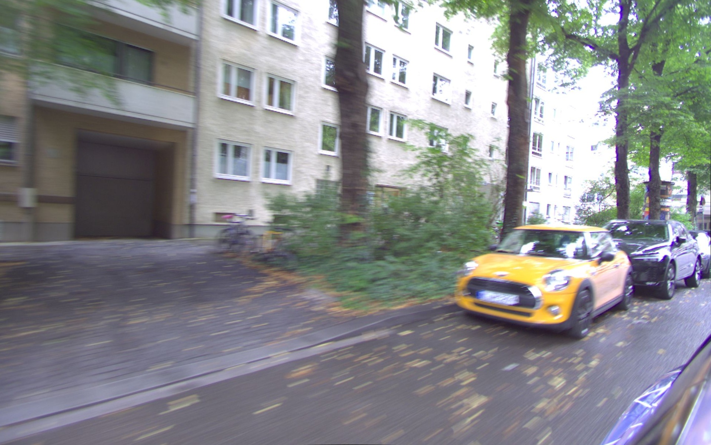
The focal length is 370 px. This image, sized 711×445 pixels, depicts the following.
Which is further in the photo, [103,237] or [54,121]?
[103,237]

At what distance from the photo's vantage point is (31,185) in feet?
33.3

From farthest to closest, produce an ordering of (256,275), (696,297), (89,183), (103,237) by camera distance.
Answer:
(89,183)
(103,237)
(696,297)
(256,275)

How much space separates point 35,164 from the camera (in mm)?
10177

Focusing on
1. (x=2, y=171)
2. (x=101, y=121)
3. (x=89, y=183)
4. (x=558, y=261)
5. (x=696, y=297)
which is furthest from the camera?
(x=89, y=183)

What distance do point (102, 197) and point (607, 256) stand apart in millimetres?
15766

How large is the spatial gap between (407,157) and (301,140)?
6.51 metres

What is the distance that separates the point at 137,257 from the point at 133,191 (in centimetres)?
712

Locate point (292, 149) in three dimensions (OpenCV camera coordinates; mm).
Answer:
(-2401, -2748, 15196)

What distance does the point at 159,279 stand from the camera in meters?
6.70

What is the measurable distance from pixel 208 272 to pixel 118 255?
2.99m

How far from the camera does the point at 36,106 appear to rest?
1012 cm

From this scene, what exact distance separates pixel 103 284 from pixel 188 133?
303 inches

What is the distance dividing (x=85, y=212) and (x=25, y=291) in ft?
31.4

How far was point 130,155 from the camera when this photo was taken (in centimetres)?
1442

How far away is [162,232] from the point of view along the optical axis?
13609mm

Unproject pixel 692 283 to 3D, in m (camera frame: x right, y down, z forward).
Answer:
(8.62, 1.57, 9.26)

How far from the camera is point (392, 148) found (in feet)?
61.6

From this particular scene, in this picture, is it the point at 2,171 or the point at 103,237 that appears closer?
the point at 2,171

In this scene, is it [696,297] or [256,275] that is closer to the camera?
[256,275]

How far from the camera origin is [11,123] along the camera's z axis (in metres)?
9.88

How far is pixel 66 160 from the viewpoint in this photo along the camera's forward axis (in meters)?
10.6

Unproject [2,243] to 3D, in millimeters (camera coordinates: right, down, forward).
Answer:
(-9040, 624, 9554)
